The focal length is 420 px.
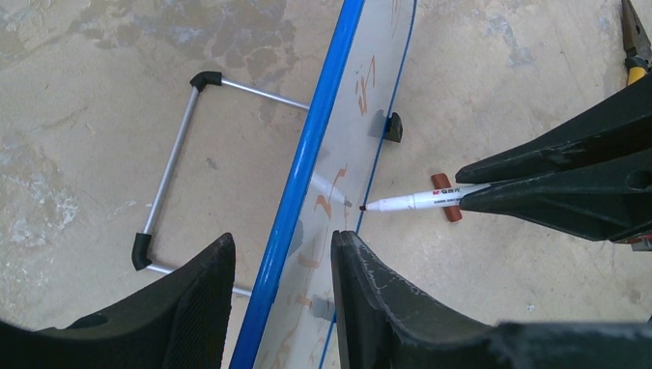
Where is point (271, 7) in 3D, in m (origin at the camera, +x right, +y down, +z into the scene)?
(-0.046, -0.151, 0.345)

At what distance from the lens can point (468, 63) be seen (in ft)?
1.247

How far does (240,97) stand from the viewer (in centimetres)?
32.8

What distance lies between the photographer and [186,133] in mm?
315

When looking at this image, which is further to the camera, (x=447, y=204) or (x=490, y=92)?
(x=490, y=92)

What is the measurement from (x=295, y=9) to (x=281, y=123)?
0.337 ft

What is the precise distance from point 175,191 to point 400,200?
0.169 meters

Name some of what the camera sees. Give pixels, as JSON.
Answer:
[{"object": "red-brown marker cap", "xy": [453, 213]}]

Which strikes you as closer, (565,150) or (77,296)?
(565,150)

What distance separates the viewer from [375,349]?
75 mm

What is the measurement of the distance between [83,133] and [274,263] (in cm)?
25.6

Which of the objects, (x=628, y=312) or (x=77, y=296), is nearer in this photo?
(x=77, y=296)

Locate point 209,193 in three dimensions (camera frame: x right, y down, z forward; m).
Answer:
(-0.089, 0.007, 0.312)

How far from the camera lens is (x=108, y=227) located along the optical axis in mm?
293

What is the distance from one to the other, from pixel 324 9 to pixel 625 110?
0.250 metres

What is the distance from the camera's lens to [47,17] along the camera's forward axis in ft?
0.997

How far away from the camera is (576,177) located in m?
0.188

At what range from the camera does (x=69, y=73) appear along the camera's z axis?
11.87 inches
